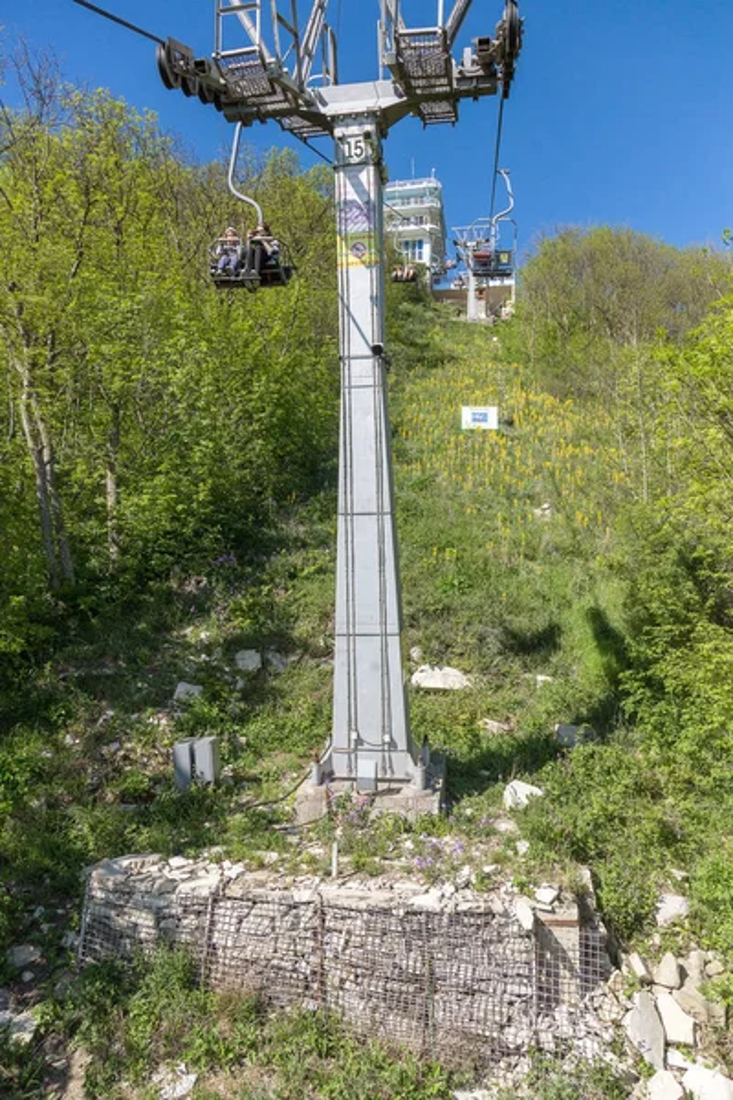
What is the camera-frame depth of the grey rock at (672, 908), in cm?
535.2
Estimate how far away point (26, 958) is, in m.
5.12
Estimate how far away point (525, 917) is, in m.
4.67
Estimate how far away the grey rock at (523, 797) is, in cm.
615.0
